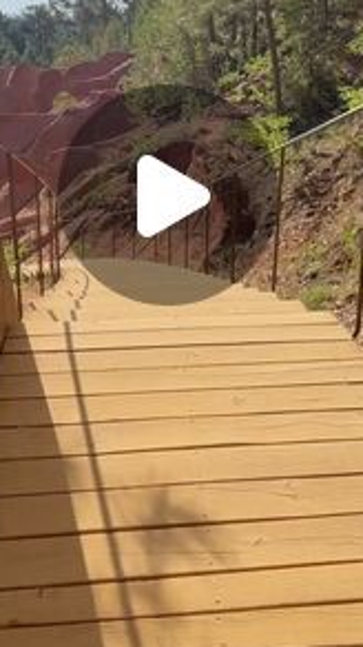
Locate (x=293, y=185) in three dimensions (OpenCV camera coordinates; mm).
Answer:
(1267, -1575, 8679)

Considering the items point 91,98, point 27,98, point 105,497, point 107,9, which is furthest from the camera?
point 107,9

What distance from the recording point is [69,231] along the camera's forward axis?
47.8 ft

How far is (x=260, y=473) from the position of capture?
218 cm

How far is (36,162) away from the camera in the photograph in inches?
848

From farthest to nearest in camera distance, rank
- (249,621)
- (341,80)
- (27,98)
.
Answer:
(27,98)
(341,80)
(249,621)

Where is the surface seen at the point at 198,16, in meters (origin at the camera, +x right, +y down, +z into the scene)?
(0.44, -7.97, 19.25)

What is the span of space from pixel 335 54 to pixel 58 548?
46.7ft

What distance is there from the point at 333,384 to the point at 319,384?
1.7 inches

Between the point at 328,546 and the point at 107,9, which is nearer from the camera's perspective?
the point at 328,546

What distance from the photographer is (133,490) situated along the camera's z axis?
2.12 m

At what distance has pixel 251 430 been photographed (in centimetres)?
238

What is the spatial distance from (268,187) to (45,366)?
8844mm

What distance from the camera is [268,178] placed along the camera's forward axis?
11431 mm

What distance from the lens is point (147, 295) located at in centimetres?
667

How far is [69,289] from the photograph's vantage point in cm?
738

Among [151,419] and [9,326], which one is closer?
[151,419]

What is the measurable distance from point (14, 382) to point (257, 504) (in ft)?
3.53

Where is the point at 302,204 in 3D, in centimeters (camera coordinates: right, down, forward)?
(129, -128, 822)

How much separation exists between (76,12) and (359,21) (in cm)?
5457

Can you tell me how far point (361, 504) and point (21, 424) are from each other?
41.3 inches

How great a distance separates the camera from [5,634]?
66.4 inches

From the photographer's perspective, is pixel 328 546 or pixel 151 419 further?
pixel 151 419
